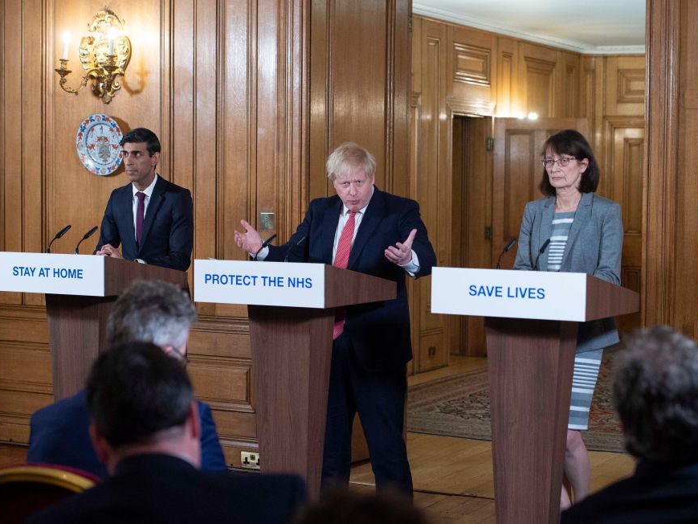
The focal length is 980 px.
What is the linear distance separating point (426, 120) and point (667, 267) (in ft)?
15.5

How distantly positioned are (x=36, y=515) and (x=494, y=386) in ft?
6.35

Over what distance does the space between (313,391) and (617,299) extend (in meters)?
1.11

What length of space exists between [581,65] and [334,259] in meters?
8.39

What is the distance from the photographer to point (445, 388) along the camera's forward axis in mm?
8281

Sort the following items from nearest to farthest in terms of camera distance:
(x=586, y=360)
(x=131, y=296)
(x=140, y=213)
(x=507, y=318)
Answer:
1. (x=131, y=296)
2. (x=507, y=318)
3. (x=586, y=360)
4. (x=140, y=213)

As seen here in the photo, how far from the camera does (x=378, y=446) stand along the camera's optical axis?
3943 millimetres

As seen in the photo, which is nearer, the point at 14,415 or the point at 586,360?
the point at 586,360

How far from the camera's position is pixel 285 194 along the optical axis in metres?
5.19

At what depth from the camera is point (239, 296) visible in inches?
133

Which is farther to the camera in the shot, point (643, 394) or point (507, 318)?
point (507, 318)

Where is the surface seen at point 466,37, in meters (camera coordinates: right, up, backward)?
(1.16, 2.22, -9.75)

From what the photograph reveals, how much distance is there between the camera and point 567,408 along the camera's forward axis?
312 centimetres

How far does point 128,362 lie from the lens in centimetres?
149

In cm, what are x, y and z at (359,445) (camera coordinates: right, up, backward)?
(6, -102, -548)

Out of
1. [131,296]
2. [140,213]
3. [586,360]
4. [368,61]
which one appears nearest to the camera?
[131,296]

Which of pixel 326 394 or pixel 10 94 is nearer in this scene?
pixel 326 394

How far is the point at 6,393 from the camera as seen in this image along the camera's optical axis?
6.02m

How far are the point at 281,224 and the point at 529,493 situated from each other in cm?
252

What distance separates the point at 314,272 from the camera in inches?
129

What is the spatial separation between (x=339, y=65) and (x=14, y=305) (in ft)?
8.13

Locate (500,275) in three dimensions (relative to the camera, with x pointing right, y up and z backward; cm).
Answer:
(45, -4, -289)

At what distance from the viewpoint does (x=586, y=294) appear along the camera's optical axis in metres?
2.76
